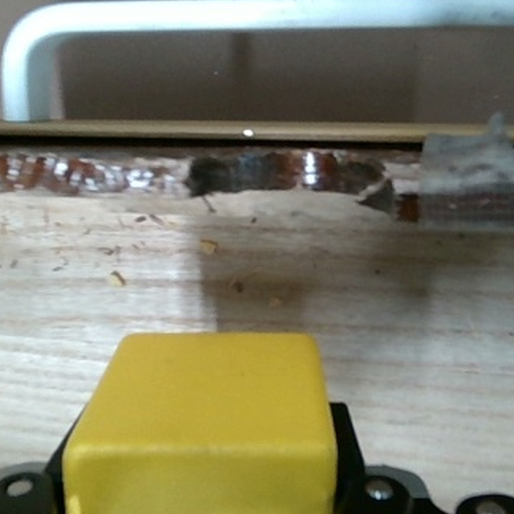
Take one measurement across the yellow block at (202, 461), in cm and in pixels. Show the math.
Actual span ≈ 5.0 cm
Opposite edges: (64, 461), (335, 461)
Apparent span = 335 - 64 = 271 px
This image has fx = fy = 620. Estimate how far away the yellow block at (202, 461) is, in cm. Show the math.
Distance from the camera = focal length · actual span / apparent span = 620 · 5.0 / 271 = 11.4 cm
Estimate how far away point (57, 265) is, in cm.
20.7
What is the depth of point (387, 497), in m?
0.111
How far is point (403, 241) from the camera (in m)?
0.187
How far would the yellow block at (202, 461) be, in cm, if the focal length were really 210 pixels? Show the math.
Distance from the camera = focal length · actual span / apparent span = 210 · 5.0 / 271 = 3.9 cm
